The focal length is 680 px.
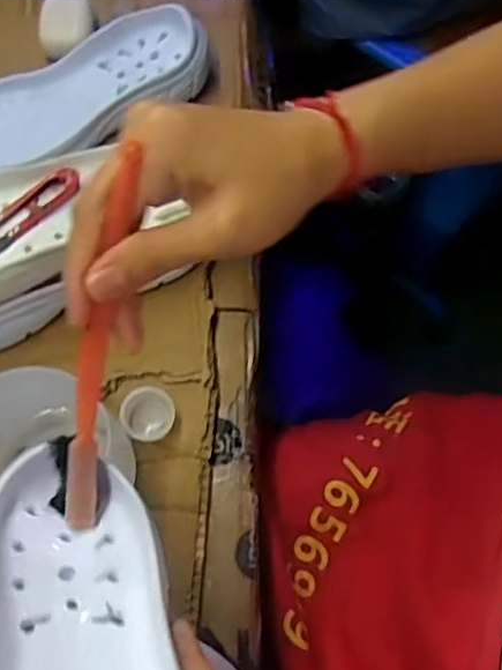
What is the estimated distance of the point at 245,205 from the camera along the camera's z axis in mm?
268

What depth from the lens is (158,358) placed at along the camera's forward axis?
0.472m

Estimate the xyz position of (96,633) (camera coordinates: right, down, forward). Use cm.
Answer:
(-6.2, 12.0, 26.1)

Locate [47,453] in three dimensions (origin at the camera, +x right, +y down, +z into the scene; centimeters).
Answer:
(-9.6, 5.6, 31.2)

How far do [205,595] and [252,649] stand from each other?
4.4 centimetres

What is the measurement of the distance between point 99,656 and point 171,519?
17.5cm

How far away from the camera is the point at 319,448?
1.709ft

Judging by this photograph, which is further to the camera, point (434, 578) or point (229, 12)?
point (229, 12)

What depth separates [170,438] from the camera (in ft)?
1.492

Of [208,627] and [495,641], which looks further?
[208,627]

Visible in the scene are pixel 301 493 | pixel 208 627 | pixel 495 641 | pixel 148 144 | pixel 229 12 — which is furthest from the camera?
pixel 229 12

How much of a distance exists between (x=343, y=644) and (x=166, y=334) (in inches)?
9.44

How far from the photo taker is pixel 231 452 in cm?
45.8

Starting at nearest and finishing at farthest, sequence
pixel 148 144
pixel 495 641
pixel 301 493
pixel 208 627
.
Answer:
pixel 148 144, pixel 495 641, pixel 208 627, pixel 301 493

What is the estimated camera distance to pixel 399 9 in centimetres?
86.9

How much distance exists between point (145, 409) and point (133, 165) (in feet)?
0.752

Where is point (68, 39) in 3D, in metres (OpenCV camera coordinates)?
(-0.154, -0.242, 0.592)

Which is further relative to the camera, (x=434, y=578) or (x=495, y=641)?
(x=434, y=578)

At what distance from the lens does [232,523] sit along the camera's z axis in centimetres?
43.8

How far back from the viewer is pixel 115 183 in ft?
0.854

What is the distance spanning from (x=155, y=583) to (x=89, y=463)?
6.3 cm

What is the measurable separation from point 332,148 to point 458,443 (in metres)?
0.279

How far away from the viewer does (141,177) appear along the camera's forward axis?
0.855ft
